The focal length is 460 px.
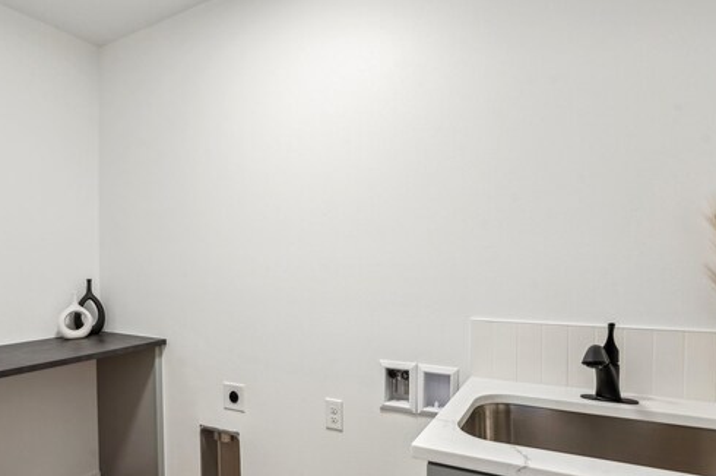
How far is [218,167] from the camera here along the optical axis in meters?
2.06

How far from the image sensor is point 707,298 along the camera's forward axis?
1.27m

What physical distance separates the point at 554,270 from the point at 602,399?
0.39 metres

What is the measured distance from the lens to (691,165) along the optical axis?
51.3 inches

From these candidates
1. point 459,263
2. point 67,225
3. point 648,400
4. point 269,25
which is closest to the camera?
point 648,400

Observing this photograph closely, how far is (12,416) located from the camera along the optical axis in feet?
6.60

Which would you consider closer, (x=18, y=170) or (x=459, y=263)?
(x=459, y=263)

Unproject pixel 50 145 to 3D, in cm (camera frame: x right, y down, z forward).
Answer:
(-155, -46, 224)

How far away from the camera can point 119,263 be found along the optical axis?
2.35 meters

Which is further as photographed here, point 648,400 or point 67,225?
point 67,225

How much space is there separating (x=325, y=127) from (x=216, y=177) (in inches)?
23.3

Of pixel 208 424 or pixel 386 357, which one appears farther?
pixel 208 424

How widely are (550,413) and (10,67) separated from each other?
264 centimetres

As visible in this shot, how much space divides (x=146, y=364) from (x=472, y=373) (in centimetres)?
159

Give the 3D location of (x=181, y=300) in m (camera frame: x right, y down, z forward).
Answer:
(-0.85, 0.30, 2.14)

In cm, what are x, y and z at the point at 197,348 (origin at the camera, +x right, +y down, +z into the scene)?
(-75, 52, 209)

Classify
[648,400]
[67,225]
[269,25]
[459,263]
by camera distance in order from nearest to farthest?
[648,400] < [459,263] < [269,25] < [67,225]

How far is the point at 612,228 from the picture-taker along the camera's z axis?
137cm

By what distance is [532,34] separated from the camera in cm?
150

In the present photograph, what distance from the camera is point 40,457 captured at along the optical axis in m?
2.10

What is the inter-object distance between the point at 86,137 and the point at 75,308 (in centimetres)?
91

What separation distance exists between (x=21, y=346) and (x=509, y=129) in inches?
89.0

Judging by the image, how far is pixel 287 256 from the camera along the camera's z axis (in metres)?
1.86
